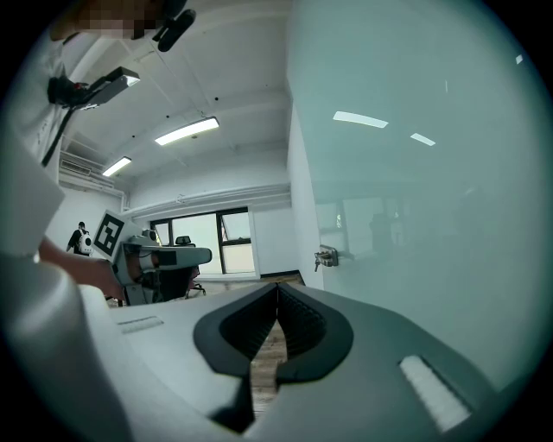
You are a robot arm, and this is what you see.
Input: How far is point [365, 246] from me, looking through this camera in cm?
Output: 30.1 centimetres
Input: From this vantage point, how far off is point [303, 129] in cm?
Output: 65.9 centimetres
Input: Does point [358, 213] fall at a range of less than 49 centimetres from the camera?
Output: yes
Input: Does point [391, 209] appear deeper in the image than point [194, 204]?
Output: no
Input: What distance separates point [288, 126] from the camera in cm?
Output: 212.6 centimetres
